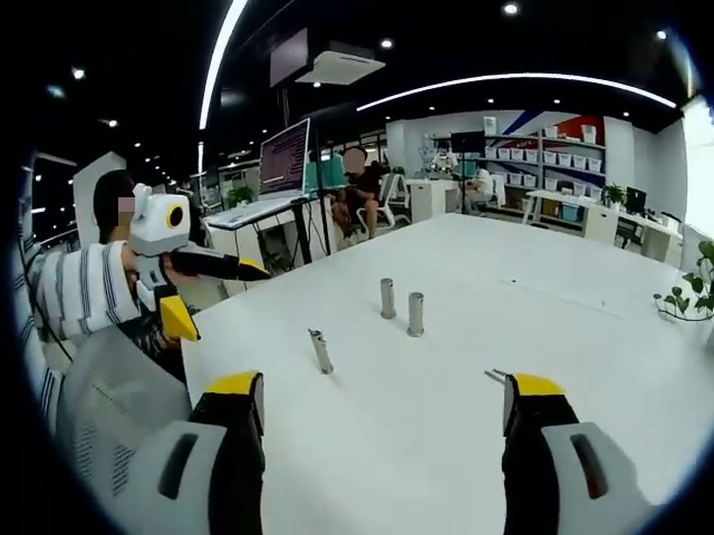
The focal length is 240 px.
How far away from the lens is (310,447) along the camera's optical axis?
183 mm

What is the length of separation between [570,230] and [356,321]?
467.1 centimetres

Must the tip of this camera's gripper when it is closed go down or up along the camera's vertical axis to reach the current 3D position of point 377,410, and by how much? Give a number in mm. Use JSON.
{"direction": "down", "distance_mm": 87}

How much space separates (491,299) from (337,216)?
82.59 inches

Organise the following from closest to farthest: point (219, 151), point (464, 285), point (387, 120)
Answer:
point (464, 285)
point (219, 151)
point (387, 120)

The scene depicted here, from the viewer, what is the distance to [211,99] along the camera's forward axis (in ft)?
7.38

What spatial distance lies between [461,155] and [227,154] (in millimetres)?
5025

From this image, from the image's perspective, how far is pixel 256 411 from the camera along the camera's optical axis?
4.19 inches

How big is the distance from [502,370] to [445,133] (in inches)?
228.46

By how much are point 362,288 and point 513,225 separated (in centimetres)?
74.2

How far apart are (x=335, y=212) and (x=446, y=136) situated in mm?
4073

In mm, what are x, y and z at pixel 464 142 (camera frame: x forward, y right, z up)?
(3119, 1451, 2048)

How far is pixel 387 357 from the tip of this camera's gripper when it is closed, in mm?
182

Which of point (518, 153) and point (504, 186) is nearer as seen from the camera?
point (518, 153)

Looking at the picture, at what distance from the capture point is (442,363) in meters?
0.28

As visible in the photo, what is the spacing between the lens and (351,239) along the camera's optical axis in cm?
243.3

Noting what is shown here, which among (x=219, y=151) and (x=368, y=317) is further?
(x=219, y=151)

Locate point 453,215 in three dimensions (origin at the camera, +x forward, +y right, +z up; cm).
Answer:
(105.1, 38.3, 26.7)

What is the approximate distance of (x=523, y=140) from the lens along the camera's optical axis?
3.48 m

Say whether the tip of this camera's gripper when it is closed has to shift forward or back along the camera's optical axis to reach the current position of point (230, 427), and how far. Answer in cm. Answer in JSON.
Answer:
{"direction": "back", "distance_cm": 4.5}

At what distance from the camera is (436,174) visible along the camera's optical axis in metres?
4.09

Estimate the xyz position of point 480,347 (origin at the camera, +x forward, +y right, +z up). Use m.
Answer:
(0.292, 0.149, -0.104)

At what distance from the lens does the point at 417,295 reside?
31.5 cm

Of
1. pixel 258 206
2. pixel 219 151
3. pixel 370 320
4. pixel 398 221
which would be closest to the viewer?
pixel 370 320

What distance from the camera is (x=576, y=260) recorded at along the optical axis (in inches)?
19.72

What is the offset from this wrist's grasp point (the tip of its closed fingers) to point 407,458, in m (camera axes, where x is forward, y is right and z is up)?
(0.041, 0.029, -0.110)

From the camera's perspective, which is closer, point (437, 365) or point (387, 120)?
point (437, 365)
